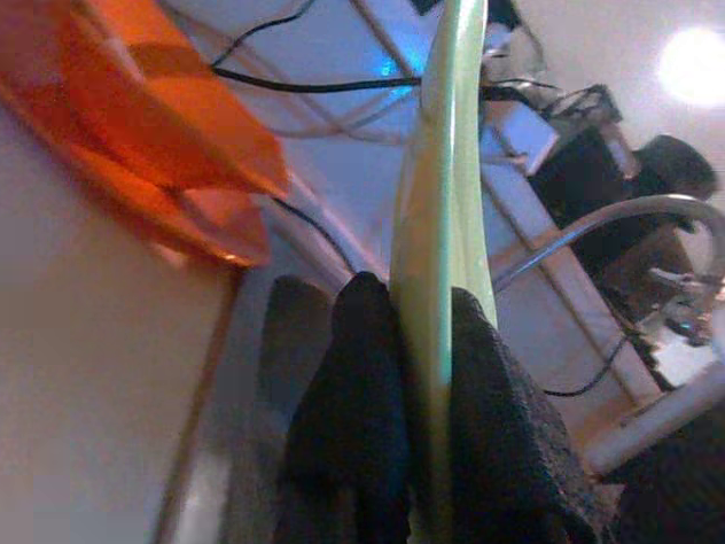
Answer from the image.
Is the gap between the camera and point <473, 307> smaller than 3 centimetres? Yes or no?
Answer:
No.
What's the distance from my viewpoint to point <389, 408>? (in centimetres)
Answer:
5.9 centimetres.
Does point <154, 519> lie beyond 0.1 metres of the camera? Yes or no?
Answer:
Yes.
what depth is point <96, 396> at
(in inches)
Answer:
6.1 inches.
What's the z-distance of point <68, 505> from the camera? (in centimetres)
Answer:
12.5 centimetres.
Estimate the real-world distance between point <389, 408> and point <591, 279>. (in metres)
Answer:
0.653 metres.
